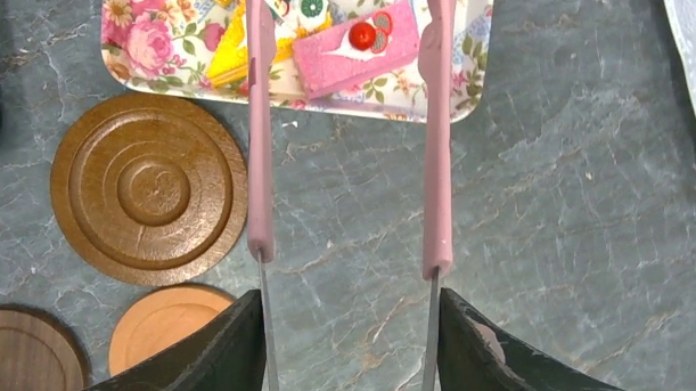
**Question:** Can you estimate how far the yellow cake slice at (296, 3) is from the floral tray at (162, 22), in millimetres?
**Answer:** Estimated: 85 mm.

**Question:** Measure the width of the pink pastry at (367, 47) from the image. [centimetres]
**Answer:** That'd be about 2.9 cm.

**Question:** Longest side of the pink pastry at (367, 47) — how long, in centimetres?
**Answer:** It measures roughly 6.6 cm.

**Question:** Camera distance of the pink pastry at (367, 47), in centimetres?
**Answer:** I'd estimate 24.7 cm.

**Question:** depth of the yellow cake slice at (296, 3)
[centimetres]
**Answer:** That's 24.7 cm.

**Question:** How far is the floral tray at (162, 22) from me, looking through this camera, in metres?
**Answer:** 0.277 m or so.

